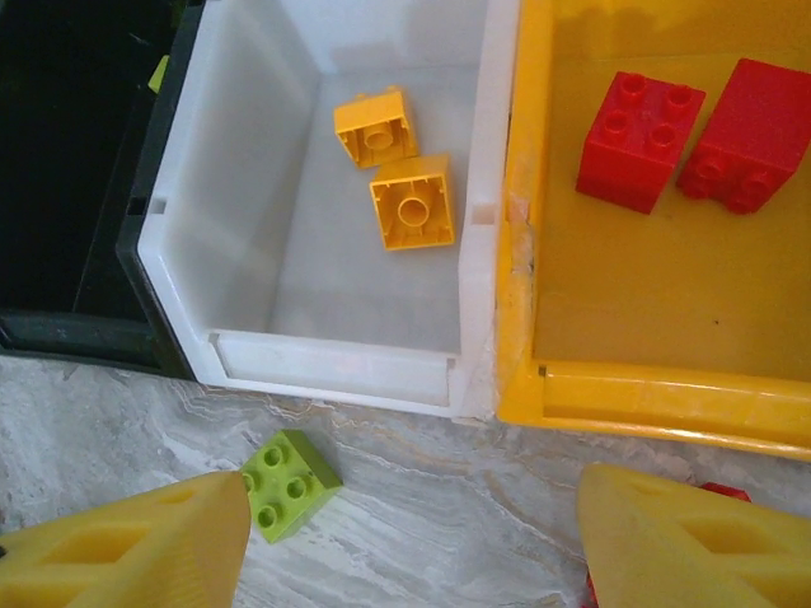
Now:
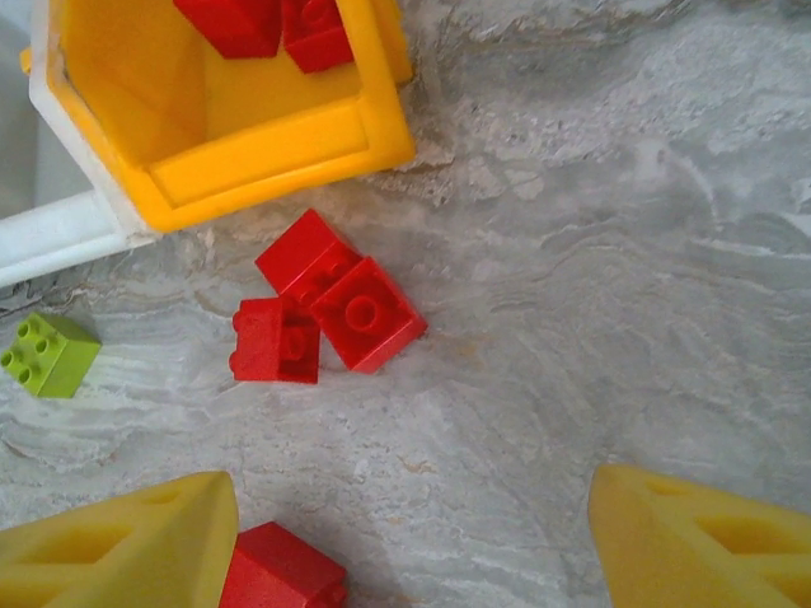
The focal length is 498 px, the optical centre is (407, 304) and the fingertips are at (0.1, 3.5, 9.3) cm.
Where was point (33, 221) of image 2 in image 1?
[334, 350]
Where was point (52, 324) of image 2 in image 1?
[301, 455]
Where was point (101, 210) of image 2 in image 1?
[446, 383]
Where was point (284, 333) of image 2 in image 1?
out of view
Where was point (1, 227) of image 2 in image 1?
[294, 343]
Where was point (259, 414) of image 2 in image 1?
out of view
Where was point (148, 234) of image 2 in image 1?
[487, 422]
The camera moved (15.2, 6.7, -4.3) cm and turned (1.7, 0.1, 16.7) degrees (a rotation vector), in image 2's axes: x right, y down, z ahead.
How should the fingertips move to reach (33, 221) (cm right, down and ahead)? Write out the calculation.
In image 1: (334, 350)
Lens distortion: small
Without the rotation = (334, 350) rotated by (-1.7, -0.1, -16.7) degrees = (351, 384)
Disparity in x = 351 - 33 = 318 px
Pixels from centre = 351 - 407 = -56 px
Depth = (focal length × move right - pixels from centre × move ahead) / disparity = (498 × 15.2 - (-56) × (-4.3)) / 318 = (7569.6 - 240.8) / 318 = 7328.8 / 318 = 23.0 cm
Right of the camera ≈ -17.5 cm
Down from the camera ≈ -3.9 cm
Offset = (right, down, depth) - fingertips = (-17.5, -3.9, 23.0) - (0.1, 3.5, 9.3) = (-17.6, -7.4, 13.7) cm
Between the fingers? no
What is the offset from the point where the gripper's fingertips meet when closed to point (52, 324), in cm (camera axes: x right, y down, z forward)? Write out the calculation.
In image 1: (301, 455)
Lens distortion: small
Without the rotation = (301, 455) rotated by (-1.7, -0.1, -16.7) degrees = (350, 496)
Disparity in x = 350 - 52 = 298 px
Pixels from centre = 350 - 407 = -57 px
Depth = (focal length × move right - pixels from centre × move ahead) / disparity = (498 × 15.2 - (-57) × (-4.3)) / 298 = (7569.6 - 245.1) / 298 = 7324.5 / 298 = 24.6 cm
Right of the camera ≈ -17.7 cm
Down from the camera ≈ 1.0 cm
Offset = (right, down, depth) - fingertips = (-17.7, 1.0, 24.6) - (0.1, 3.5, 9.3) = (-17.8, -2.5, 15.3) cm
Between the fingers? no
